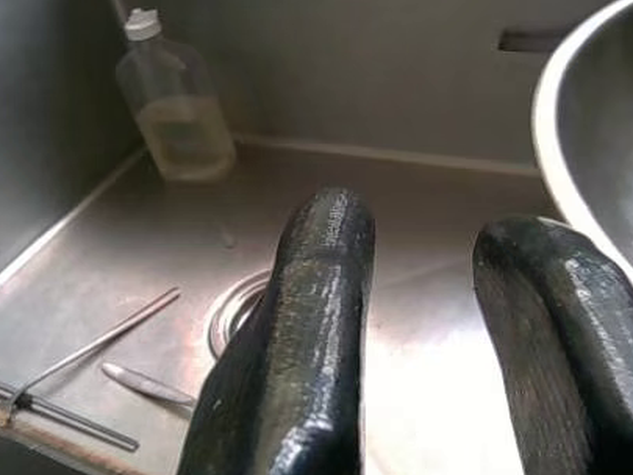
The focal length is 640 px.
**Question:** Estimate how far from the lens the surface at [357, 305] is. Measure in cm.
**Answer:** The surface at [357, 305] sits about 7.0 cm away.

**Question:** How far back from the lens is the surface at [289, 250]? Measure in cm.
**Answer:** The depth is 8.0 cm.

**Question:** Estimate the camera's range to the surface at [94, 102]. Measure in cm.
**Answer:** It's about 61.6 cm away.

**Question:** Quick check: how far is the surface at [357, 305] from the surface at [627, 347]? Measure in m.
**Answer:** They're about 0.028 m apart.

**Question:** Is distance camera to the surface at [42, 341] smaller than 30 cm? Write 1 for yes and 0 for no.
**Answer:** 0

